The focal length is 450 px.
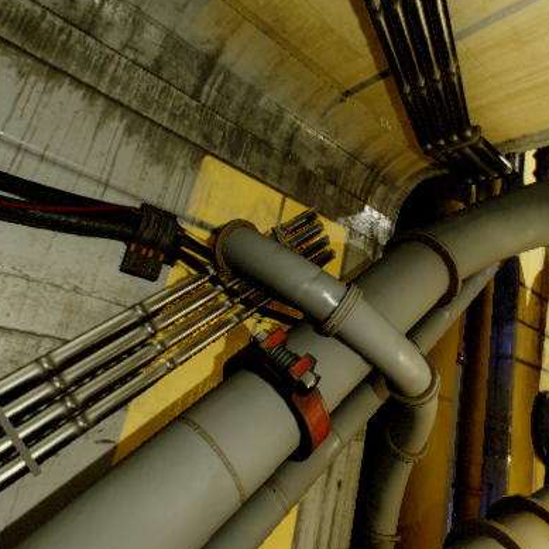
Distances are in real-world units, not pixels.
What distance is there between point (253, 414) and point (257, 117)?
1974mm

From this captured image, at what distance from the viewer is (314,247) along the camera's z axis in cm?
324

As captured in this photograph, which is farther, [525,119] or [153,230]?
[525,119]

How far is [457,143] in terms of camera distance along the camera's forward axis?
10.1 ft

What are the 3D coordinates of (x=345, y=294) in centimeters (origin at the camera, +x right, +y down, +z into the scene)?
(38, 10, 236)

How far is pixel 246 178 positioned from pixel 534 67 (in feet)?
6.17

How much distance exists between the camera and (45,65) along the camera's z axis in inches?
93.5

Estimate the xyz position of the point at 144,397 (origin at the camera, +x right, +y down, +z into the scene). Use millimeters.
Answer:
(-680, 652, 2558)

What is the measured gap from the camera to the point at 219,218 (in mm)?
2902

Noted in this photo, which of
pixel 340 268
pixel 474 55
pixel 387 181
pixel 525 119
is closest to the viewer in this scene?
pixel 474 55

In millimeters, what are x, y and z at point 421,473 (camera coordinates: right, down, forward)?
(1180, 1570, 3556)

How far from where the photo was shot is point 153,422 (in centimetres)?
258

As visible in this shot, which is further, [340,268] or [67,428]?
[340,268]

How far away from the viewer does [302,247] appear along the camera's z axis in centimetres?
322

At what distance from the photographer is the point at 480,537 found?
8.88ft

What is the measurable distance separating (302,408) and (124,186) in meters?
1.52

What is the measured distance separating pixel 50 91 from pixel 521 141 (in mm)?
3010

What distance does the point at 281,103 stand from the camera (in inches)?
123

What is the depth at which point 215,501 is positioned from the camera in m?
1.95

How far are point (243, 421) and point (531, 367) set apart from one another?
183 inches

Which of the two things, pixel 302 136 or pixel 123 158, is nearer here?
pixel 123 158

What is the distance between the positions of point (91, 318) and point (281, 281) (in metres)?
0.98

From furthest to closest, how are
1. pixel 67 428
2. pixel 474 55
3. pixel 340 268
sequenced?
pixel 340 268 > pixel 474 55 > pixel 67 428
